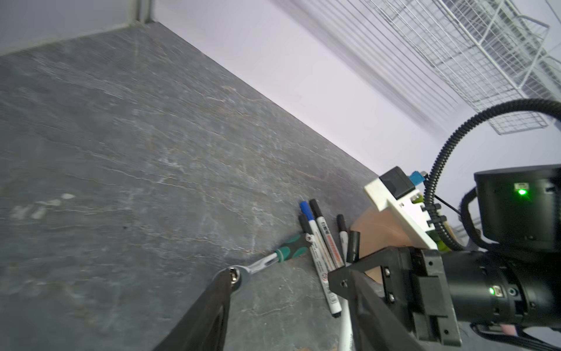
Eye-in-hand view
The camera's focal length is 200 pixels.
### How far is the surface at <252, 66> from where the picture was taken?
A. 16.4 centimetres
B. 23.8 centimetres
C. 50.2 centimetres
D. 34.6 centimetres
C. 50.2 centimetres

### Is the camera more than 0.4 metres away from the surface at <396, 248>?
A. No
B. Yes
A. No

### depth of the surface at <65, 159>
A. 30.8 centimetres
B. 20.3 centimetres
B. 20.3 centimetres

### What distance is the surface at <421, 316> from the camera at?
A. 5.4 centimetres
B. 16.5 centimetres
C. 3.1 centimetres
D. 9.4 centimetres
B. 16.5 centimetres

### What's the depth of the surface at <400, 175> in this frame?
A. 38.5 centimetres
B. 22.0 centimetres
B. 22.0 centimetres

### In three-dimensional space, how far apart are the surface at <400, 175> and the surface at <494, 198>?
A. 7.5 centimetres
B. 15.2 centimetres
A. 7.5 centimetres

